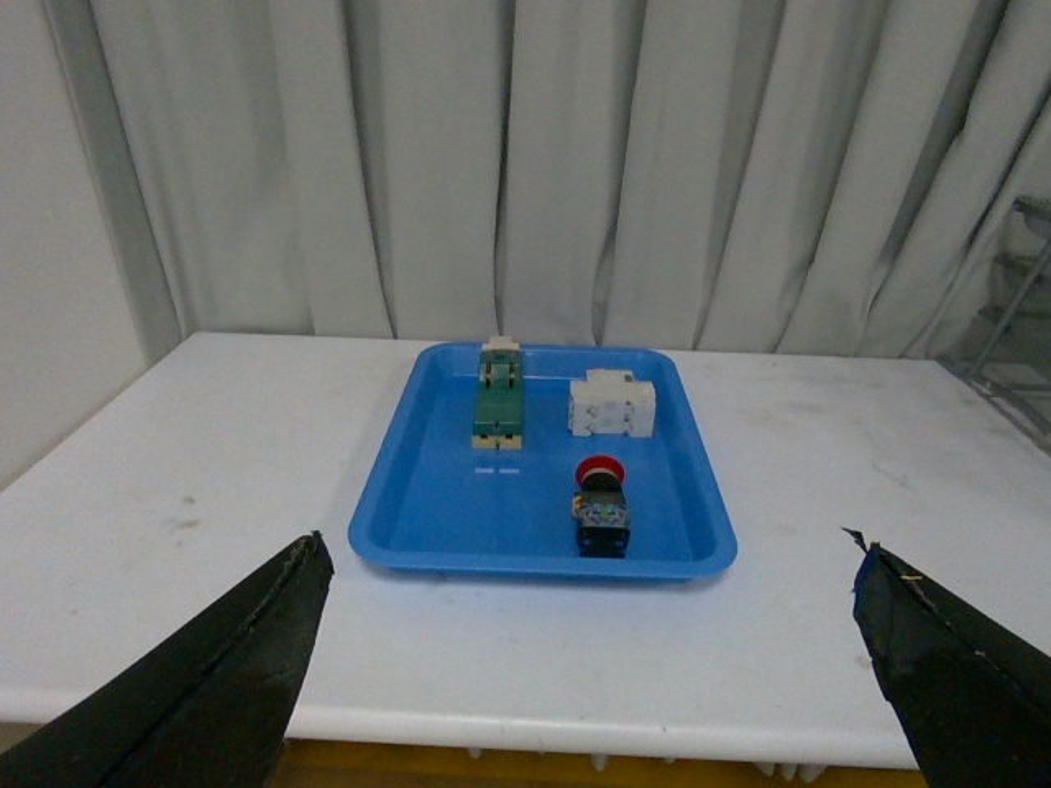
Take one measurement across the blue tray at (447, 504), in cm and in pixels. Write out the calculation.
True size ≈ 26.0 cm
Opposite edges: (377, 456), (711, 467)
Apparent size = √((711 - 377)² + (467 - 456)²) = 334 px
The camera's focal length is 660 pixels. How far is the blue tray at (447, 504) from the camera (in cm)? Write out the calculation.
Distance from the camera = focal length × true size / apparent size = 660 × 26.0 / 334 = 51.4 cm
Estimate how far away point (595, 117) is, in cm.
60.0
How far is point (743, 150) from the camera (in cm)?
62.3
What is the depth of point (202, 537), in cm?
48.1
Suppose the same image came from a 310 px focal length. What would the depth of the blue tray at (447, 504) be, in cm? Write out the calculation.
Distance from the camera = focal length × true size / apparent size = 310 × 26.0 / 334 = 24.1 cm
